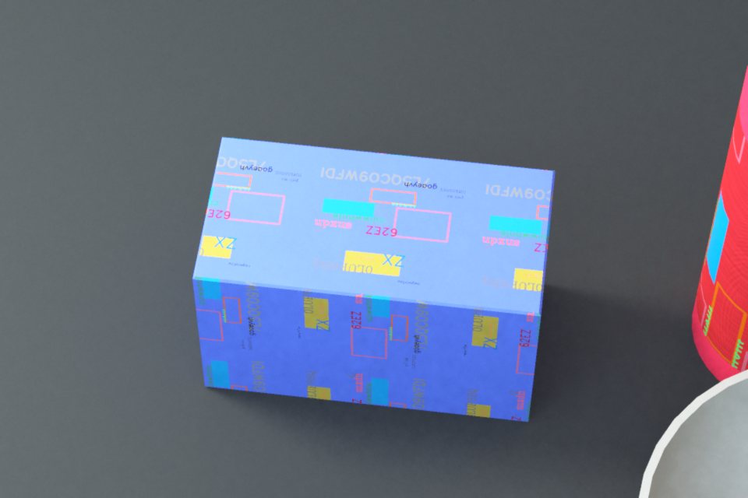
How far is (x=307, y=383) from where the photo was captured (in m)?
0.810

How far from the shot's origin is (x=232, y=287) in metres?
0.764

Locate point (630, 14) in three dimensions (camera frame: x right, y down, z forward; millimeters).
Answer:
(108, -99, 927)

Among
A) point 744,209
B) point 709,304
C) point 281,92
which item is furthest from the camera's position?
point 281,92

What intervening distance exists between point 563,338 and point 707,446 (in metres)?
0.080

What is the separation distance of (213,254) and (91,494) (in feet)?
0.335

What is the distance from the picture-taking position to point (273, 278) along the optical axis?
762mm

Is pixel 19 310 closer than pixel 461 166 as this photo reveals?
No

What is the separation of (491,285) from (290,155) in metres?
0.090

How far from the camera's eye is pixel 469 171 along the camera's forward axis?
788 mm

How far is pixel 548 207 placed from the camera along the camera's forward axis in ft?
2.558

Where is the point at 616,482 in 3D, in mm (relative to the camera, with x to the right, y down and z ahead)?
(88, 85, 799)

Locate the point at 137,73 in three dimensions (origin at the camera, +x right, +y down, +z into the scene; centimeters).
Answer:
(-9.7, -7.2, 90.8)

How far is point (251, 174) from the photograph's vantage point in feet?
2.583

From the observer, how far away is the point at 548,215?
778mm

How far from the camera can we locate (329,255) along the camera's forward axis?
2.518ft

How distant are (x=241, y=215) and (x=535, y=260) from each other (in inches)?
4.11

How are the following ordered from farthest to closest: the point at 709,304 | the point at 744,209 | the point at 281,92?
the point at 281,92 → the point at 709,304 → the point at 744,209

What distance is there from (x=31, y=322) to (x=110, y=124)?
9.9 cm

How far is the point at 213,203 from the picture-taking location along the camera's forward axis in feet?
2.559

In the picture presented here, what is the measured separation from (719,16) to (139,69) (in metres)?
0.244

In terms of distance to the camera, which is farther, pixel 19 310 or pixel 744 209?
pixel 19 310
